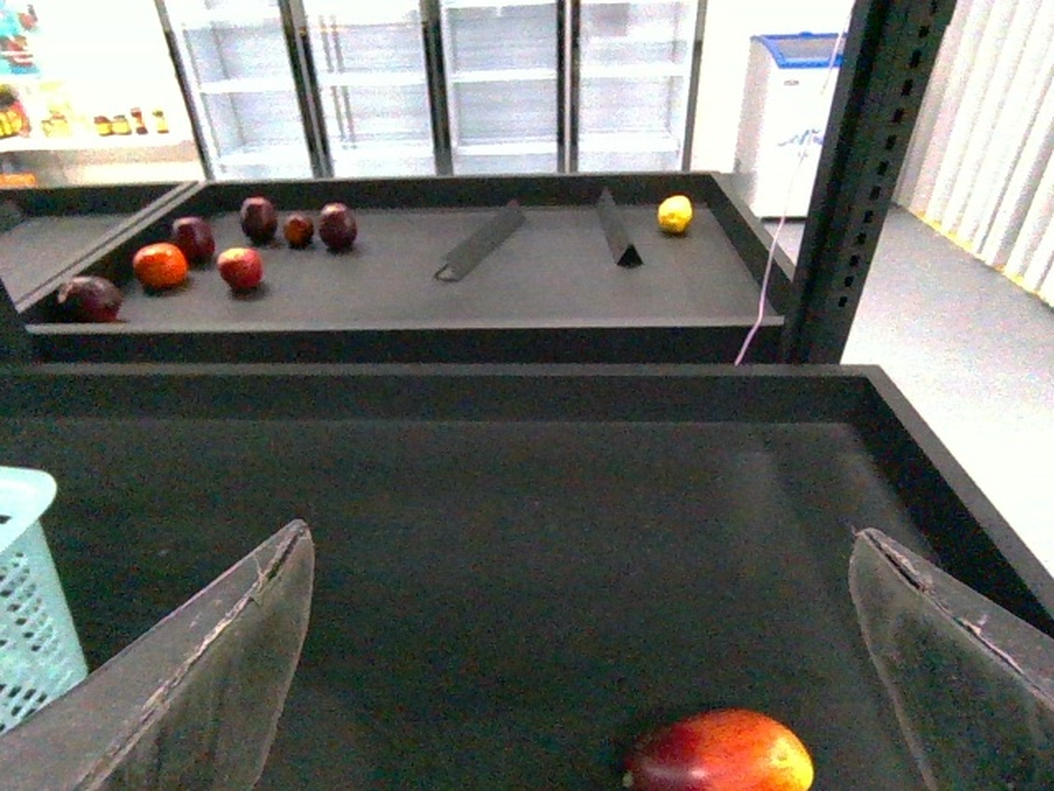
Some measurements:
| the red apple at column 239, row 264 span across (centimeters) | 6.5 |
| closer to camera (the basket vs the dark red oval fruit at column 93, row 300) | basket |
